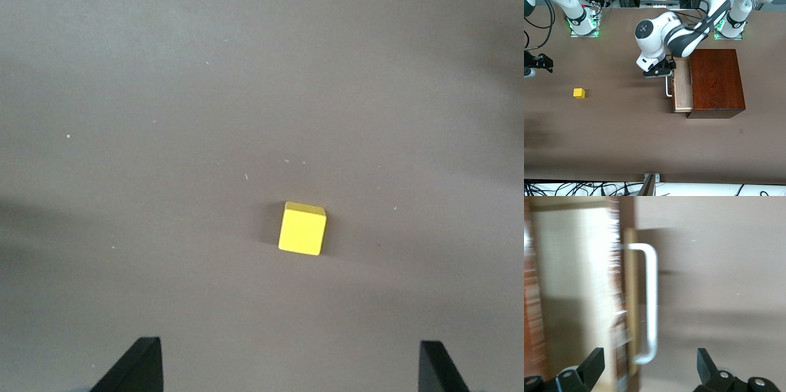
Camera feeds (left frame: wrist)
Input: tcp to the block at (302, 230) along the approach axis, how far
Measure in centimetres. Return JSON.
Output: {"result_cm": 35.4}
